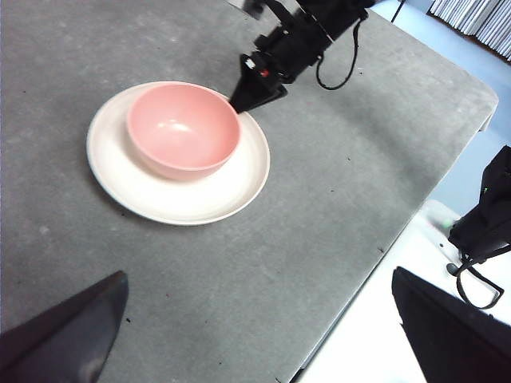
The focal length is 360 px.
The distance from the fingertips to the bowl near <184, 125> is 0.40 metres.
To grasp the white plate near <208, 199>, the jaws have to slide left.
The z-distance from the camera to the white plate near <208, 199> is 0.45 metres.
